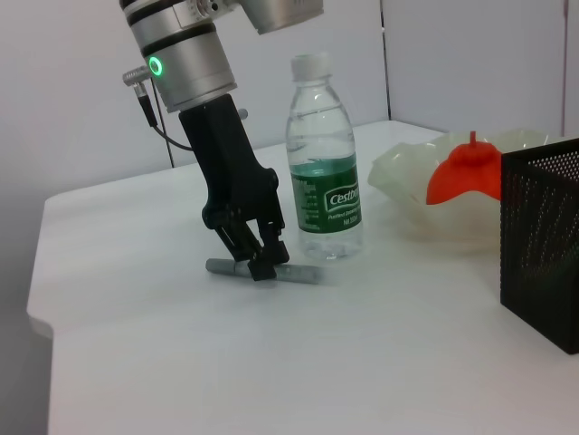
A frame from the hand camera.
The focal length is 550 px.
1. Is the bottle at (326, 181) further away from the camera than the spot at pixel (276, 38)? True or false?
false
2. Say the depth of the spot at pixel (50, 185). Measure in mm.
~847mm
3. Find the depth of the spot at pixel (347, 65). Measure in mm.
~947mm
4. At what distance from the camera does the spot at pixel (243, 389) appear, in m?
~0.344m
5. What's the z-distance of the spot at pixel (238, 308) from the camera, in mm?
~437mm
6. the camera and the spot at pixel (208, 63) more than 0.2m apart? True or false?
true
